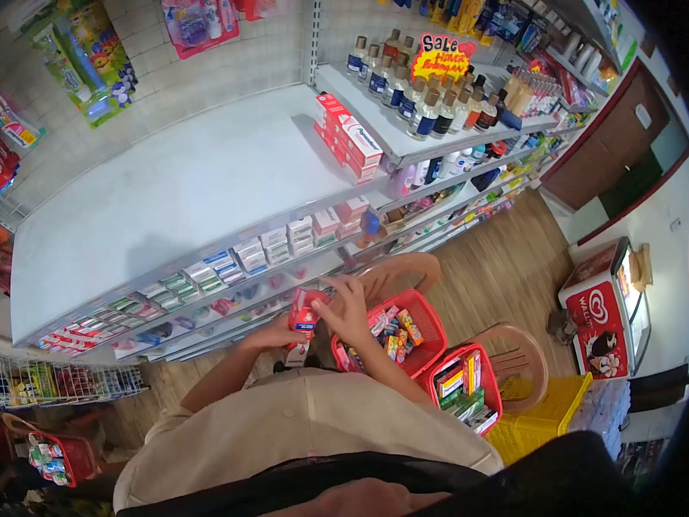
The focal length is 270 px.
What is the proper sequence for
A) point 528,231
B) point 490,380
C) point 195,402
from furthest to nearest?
point 528,231, point 490,380, point 195,402

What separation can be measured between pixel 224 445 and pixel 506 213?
2487 millimetres

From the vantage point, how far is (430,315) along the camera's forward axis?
92.9cm

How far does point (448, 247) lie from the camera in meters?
1.780

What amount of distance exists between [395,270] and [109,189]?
80.0 cm

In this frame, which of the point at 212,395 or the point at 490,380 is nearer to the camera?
the point at 212,395

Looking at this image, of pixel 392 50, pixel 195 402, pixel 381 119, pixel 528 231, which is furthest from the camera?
pixel 528 231

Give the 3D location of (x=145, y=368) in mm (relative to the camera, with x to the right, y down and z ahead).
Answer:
(-1147, 668, 1140)

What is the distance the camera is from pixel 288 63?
0.497 m

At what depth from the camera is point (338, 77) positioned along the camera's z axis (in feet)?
1.612

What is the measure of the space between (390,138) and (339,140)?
3.84 inches

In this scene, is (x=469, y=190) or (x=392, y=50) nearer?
(x=392, y=50)

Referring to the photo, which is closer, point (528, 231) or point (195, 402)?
point (195, 402)

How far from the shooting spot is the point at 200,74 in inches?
15.34

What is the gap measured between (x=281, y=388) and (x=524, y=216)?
2589mm

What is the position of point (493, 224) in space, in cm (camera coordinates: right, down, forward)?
(122.3, -27.1, 191.3)

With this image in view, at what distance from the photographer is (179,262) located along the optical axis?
340 millimetres

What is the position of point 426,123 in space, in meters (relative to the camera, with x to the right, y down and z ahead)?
(0.152, -0.232, 0.407)

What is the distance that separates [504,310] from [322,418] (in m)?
1.835

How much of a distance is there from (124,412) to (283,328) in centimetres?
154.5

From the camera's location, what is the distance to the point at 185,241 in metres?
0.344

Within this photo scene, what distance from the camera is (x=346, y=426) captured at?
9.62 inches

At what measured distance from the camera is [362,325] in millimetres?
486
